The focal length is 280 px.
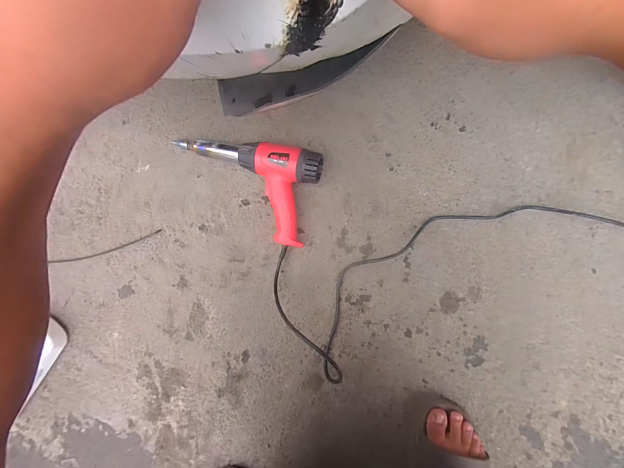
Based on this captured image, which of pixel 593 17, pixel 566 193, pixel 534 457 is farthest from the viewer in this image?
pixel 566 193

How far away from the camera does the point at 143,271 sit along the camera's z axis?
56.6cm

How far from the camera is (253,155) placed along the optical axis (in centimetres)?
50.8

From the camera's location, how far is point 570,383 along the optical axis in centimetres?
50.1

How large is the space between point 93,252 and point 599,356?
38.71 inches

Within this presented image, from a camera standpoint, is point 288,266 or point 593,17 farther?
point 288,266

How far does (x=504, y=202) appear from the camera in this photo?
1.767 ft

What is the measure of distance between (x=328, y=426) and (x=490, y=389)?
11.81 inches

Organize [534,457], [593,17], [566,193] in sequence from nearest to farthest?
[593,17]
[534,457]
[566,193]

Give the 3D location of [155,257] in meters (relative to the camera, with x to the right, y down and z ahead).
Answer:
(-0.315, 0.047, 0.564)

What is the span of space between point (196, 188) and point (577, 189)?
0.750m

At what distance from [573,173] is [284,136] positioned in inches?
22.29

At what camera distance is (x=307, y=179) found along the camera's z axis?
0.508 metres

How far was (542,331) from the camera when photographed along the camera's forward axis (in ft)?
1.686

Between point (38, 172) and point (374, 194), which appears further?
point (374, 194)

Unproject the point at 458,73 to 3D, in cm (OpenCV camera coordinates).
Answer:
(29.5, -32.3, 56.7)

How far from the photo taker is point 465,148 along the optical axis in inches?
21.80

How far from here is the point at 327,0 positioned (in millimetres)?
181

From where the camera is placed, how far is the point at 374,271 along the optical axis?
0.537 m

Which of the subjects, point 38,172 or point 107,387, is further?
point 107,387

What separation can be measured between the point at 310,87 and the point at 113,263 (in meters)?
0.520

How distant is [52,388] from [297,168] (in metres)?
0.645

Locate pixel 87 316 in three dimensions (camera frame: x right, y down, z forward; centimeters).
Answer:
(-45.0, 16.6, 56.3)
